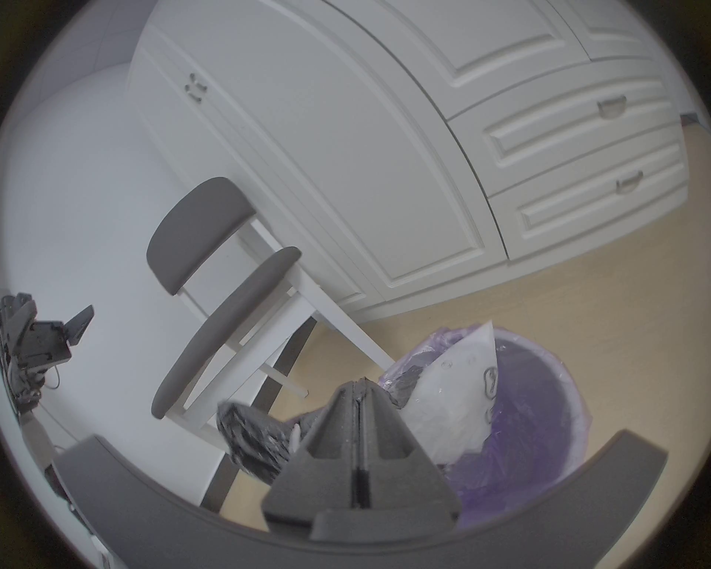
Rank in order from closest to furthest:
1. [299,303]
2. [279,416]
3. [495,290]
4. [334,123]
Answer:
[299,303] < [334,123] < [495,290] < [279,416]

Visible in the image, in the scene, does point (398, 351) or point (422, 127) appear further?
point (398, 351)

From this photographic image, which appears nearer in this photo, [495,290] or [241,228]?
[495,290]

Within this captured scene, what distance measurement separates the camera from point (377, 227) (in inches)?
19.08

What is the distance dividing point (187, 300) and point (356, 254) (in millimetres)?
559

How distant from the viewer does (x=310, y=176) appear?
0.442 m

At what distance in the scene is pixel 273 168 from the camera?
0.455 metres

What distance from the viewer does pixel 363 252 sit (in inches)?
21.77

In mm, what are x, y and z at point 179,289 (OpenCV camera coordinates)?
(-553, 13, 470)

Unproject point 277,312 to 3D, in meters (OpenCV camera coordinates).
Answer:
(-0.109, 0.038, 0.257)

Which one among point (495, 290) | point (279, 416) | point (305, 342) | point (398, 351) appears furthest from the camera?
point (305, 342)

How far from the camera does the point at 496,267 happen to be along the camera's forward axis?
0.437 metres

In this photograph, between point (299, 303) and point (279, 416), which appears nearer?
point (299, 303)

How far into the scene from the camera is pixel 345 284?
2.191ft

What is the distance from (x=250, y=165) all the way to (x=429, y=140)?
1.590 ft

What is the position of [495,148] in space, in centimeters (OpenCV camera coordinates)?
(27.1, -26.4, 26.9)

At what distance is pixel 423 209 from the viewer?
412mm

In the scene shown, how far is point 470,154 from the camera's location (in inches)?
11.71

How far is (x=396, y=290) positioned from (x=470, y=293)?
0.229m

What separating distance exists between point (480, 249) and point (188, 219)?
826 mm

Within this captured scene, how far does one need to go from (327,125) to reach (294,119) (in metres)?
0.089

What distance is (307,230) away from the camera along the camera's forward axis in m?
0.564

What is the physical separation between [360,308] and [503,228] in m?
0.535
